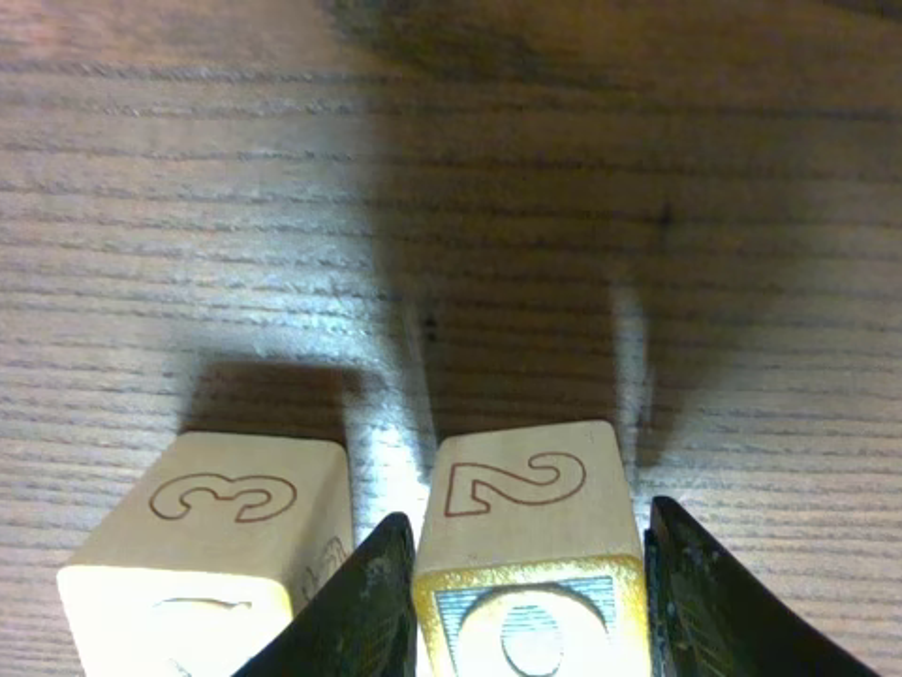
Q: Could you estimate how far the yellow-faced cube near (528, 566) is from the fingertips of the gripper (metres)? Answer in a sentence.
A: That's about 0.019 m.
